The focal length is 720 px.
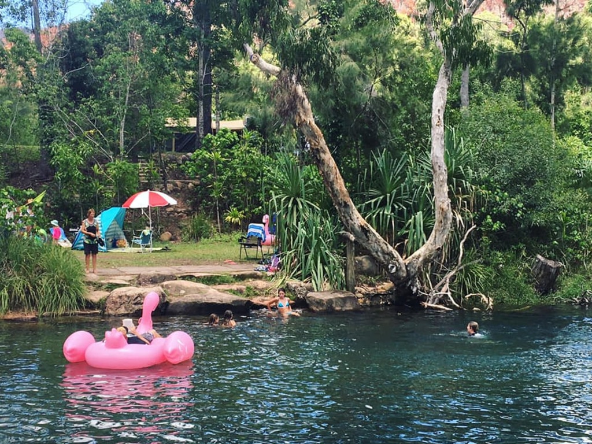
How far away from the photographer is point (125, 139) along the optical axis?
28828 mm

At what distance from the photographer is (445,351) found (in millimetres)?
12328

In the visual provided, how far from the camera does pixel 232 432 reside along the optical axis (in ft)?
26.7

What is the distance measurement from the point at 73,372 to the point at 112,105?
18.8m

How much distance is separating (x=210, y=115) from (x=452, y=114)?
1216 centimetres

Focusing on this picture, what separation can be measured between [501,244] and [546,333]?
512 cm

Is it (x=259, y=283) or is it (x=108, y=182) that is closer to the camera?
(x=259, y=283)

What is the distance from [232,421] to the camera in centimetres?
854

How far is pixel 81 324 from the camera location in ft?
47.2

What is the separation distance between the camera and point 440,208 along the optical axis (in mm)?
16250

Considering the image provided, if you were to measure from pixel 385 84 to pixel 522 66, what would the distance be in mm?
8476

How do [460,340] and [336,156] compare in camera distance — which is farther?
[336,156]

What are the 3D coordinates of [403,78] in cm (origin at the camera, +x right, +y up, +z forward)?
(296, 392, 1988)

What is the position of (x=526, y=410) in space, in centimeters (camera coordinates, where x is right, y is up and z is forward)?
(287, -234, 901)

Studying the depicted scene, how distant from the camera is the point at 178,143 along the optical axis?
38219mm

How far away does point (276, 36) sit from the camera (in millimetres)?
16266

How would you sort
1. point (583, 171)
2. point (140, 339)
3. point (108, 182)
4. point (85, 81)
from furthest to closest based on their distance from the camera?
1. point (85, 81)
2. point (108, 182)
3. point (583, 171)
4. point (140, 339)

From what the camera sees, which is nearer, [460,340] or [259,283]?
[460,340]

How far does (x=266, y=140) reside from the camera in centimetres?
2797

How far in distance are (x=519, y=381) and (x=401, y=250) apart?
8.02 meters

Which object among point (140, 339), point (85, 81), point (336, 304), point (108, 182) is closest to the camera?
point (140, 339)

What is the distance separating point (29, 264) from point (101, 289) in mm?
1607

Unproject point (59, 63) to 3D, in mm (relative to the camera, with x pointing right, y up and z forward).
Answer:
(-10003, 6681, 30625)
